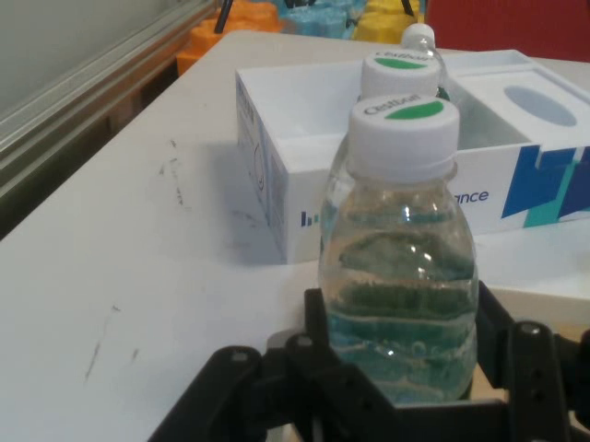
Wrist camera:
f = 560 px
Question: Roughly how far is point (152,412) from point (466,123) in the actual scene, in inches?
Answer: 14.5 in

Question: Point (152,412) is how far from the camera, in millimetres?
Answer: 306 mm

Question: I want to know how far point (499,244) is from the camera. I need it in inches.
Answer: 17.6 in

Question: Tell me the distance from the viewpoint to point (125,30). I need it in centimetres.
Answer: 98.3 cm

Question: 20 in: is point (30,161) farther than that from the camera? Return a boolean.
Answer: true

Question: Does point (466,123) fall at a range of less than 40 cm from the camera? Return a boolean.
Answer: false

